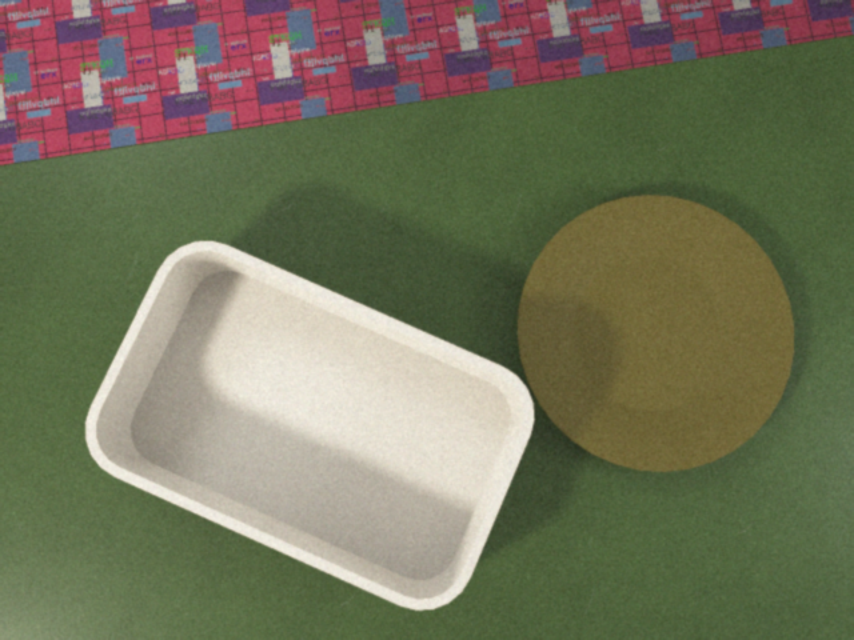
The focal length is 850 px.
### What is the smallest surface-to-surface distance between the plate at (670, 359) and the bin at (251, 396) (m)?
0.011 m

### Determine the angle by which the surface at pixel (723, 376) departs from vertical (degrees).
70 deg

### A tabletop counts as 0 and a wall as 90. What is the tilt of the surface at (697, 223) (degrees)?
18 deg

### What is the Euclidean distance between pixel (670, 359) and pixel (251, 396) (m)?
0.311 m

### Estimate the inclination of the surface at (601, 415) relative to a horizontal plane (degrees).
20 deg

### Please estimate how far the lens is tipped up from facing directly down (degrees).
8 deg

